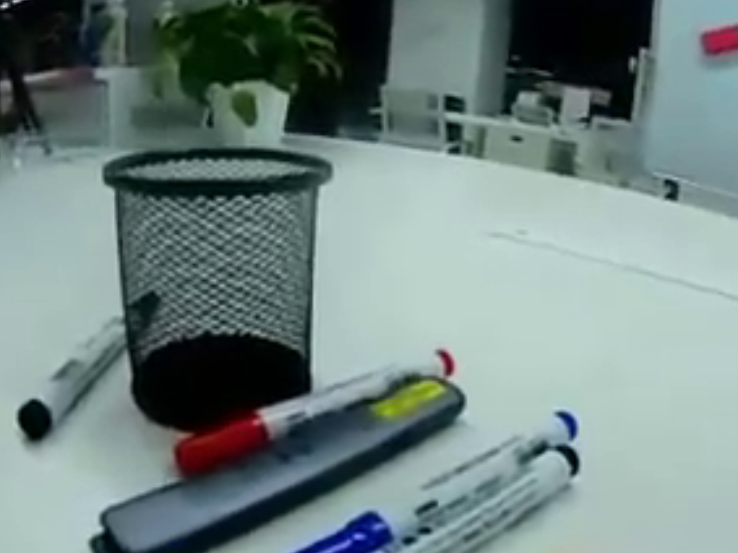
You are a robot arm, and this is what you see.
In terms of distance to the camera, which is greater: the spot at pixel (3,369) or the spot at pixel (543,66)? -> spot at pixel (543,66)
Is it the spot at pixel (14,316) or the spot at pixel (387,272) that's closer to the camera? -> spot at pixel (14,316)
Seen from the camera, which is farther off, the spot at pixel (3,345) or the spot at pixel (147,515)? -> spot at pixel (3,345)
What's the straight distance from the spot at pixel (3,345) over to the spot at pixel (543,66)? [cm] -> 556
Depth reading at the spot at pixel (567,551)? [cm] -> 15
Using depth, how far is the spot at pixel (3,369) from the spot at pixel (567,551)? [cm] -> 26
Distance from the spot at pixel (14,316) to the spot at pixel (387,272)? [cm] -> 26
